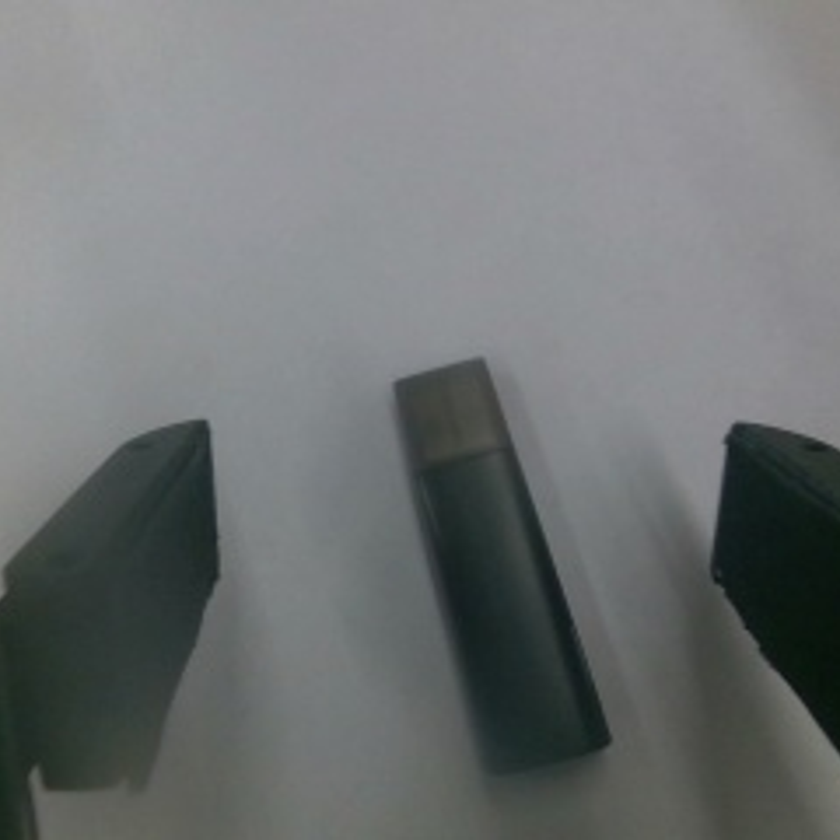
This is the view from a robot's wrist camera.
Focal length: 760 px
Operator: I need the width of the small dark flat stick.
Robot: 18 mm
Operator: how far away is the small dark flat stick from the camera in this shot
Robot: 116 mm
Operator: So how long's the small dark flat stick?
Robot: 63 mm
